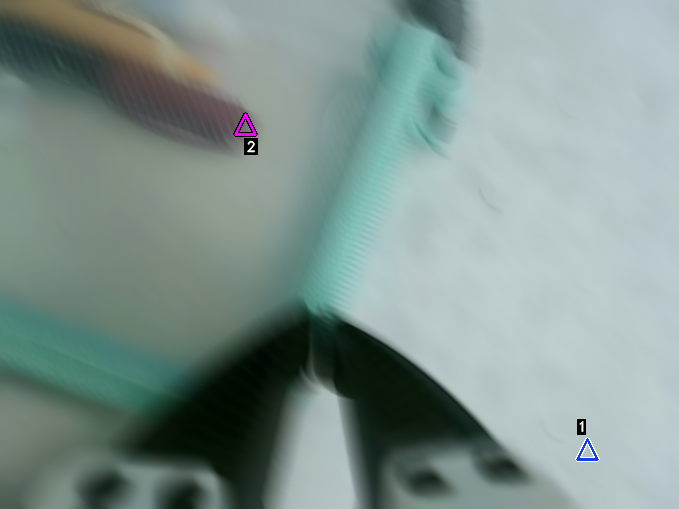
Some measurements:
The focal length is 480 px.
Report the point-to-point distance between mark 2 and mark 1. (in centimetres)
~16.0 cm.
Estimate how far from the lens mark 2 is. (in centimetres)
~15.2 cm.
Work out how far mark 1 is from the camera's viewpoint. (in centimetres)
~16.7 cm.
